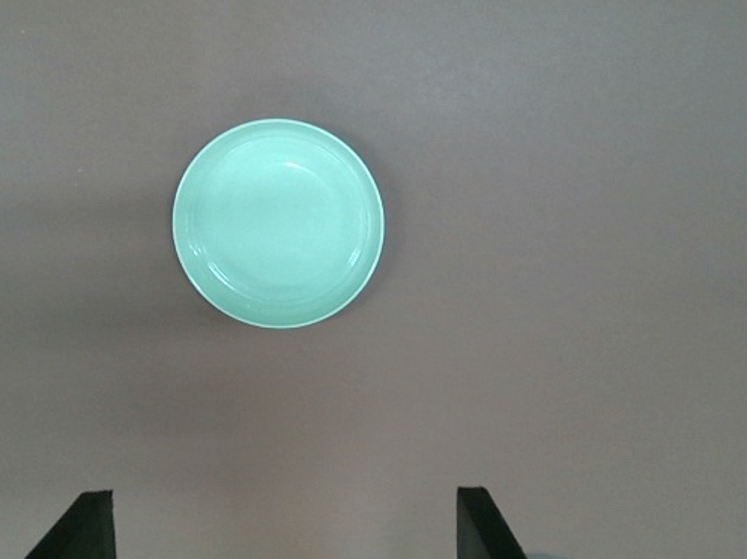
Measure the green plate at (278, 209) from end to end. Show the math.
Real size ≈ 19.6 cm
Edges: (173, 223), (382, 223)
Apparent size = 382 - 173 = 209 px
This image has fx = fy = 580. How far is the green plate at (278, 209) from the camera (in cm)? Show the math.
Distance = focal length * real size / apparent size = 580 * 19.6 / 209 = 54.4 cm
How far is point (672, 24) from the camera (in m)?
0.518
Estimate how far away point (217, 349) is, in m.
0.602
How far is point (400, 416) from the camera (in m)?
0.622
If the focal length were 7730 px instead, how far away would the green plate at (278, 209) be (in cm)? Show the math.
Distance = focal length * real size / apparent size = 7730 * 19.6 / 209 = 724.9 cm
